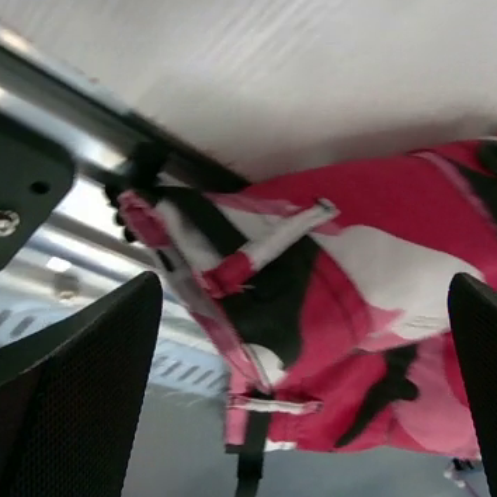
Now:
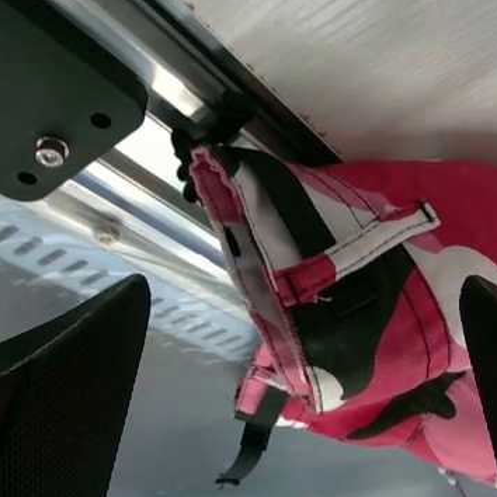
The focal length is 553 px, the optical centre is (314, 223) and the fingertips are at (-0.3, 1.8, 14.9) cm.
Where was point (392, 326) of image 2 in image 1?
[309, 298]
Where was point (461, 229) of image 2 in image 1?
[354, 212]
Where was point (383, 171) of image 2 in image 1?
[286, 183]
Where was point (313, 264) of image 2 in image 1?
[232, 261]
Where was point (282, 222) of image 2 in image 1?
[205, 236]
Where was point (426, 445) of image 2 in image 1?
[404, 433]
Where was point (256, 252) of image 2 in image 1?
[185, 263]
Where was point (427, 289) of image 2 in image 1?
[334, 265]
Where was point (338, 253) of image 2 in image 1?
[250, 248]
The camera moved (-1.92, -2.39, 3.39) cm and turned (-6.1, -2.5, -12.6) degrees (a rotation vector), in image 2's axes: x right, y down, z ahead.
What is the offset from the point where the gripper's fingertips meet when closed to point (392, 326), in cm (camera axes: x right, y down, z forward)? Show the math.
In image 1: (309, 298)
Lens distortion: small
With the camera's turn undone = (309, 298) rotated by (6.1, 2.5, 12.6) degrees = (323, 239)
Parallax in y = 239 − 326 = -87 px
Pixels from centre = 239 − 223 = 16 px
Depth = (focal length × move down − pixels from centre × move ahead) ÷ parallax = (553 × (-2.39) − 16 × 3.39) ÷ (-87) = (-1321.67 − 54.24) ÷ (-87) = -1375.91 ÷ (-87) = 15.8 cm
Right of the camera = (x − centre x) × depth ÷ focal length = (392 − 314) × 15.8 ÷ 553 = 2.2 cm
Down from the camera = (y − centre y) × depth ÷ focal length = (326 − 223) × 15.8 ÷ 553 = 2.9 cm
Offset = (right, down, depth) − fingertips = (2.2, 2.9, 15.8) − (-0.3, 1.8, 14.9) = (2.5, 1.1, 0.9) cm
Between the fingers? maybe
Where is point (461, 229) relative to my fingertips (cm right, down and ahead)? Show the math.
In image 1: (354, 212)
Lens distortion: small
With the camera's turn undone = (354, 212) rotated by (6.1, 2.5, 12.6) degrees = (386, 165)
Parallax in x = 386 − 461 = -75 px
Pixels from centre = 386 − 314 = 72 px
Depth = (focal length × move right − pixels from centre × move ahead) ÷ parallax = (553 × (-1.92) − 72 × 3.39) ÷ (-75) = (-1061.76 − 244.08) ÷ (-75) = -1305.84 ÷ (-75) = 17.4 cm
Right of the camera = (x − centre x) × depth ÷ focal length = (461 − 314) × 17.4 ÷ 553 = 4.6 cm
Down from the camera = (y − centre y) × depth ÷ focal length = (229 − 223) × 17.4 ÷ 553 = 0.2 cm
Offset = (right, down, depth) − fingertips = (4.6, 0.2, 17.4) − (-0.3, 1.8, 14.9) = (4.9, -1.6, 2.5) cm
Between the fingers? no
